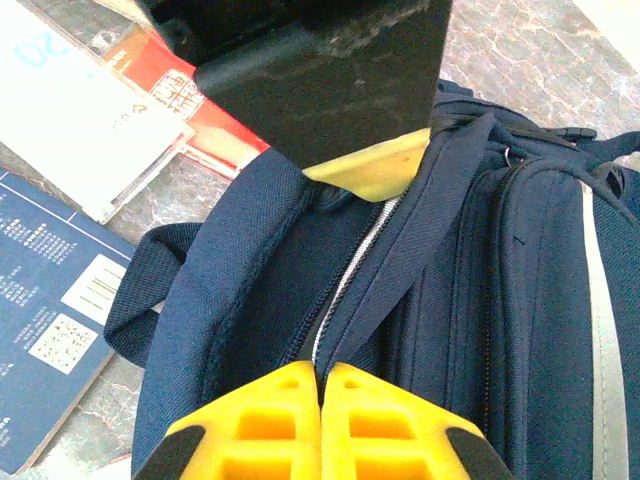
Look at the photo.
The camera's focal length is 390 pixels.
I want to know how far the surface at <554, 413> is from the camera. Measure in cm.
13.6 centimetres
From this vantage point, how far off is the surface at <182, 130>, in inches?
11.2 inches
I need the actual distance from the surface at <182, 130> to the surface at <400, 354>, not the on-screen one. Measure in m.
0.236 metres
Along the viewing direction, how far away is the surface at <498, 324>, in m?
0.132 metres
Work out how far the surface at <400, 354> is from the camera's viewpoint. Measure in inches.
4.7 inches
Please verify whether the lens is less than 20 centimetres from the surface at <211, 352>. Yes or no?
yes
